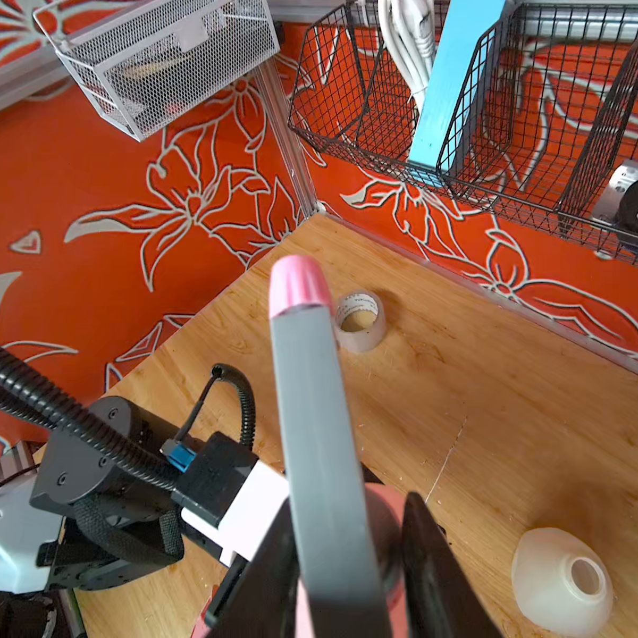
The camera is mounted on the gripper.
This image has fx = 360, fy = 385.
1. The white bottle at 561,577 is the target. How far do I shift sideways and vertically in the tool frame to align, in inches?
right by 6.5; down by 8.6
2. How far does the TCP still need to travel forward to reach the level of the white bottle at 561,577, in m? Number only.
0.107
